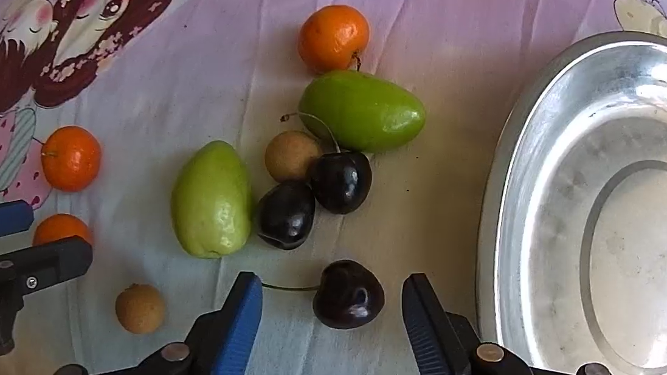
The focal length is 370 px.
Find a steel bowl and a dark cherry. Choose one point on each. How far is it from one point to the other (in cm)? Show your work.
Steel bowl: at (637, 222), depth ≈ 13.9 cm
Dark cherry: at (350, 299), depth ≈ 13.7 cm
Gap across the image ≈ 14.8 cm
Depth gap = 13.9 − 13.7 = 0.2 cm
Distance = √(gap across the image² + depth gap²) = √(14.8² + 0.2²) = 14.8 cm
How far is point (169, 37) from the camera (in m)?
0.215
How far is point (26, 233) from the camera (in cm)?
19.1
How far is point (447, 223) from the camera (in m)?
0.155
